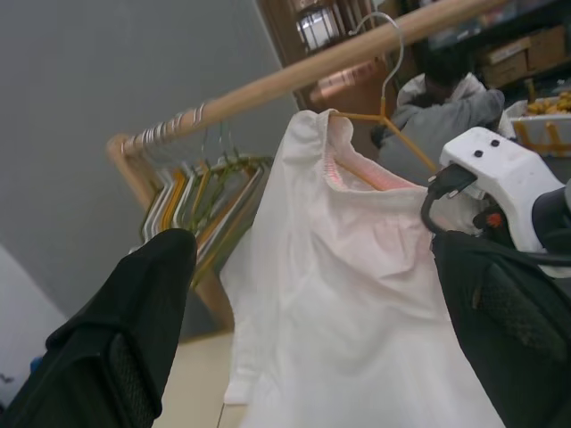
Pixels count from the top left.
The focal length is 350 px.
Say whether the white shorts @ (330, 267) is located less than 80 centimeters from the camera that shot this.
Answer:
yes
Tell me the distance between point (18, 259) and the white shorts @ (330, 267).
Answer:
roughly 73.0 centimeters
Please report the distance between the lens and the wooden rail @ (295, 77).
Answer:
roughly 35.4 centimeters
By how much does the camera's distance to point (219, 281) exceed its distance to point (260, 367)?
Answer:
roughly 15.5 centimeters
